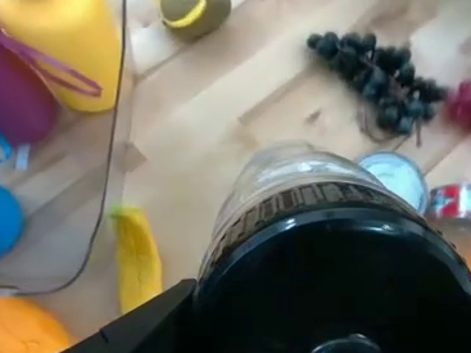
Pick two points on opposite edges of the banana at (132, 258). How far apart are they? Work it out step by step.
True size ≈ 3.5 cm
Edges: (117, 260), (159, 256)
Size in pixels = sqrt((159 - 117)^2 + (260 - 256)^2) = 42 px
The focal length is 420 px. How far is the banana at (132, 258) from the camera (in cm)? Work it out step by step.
Distance from the camera = focal length * true size / size in pixels = 420 * 3.5 / 42 = 35.0 cm
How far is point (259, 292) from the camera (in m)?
0.08
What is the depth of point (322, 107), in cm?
44.9
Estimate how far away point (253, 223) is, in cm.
8.6
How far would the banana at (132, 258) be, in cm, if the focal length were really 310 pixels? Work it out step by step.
Distance from the camera = focal length * true size / size in pixels = 310 * 3.5 / 42 = 25.8 cm
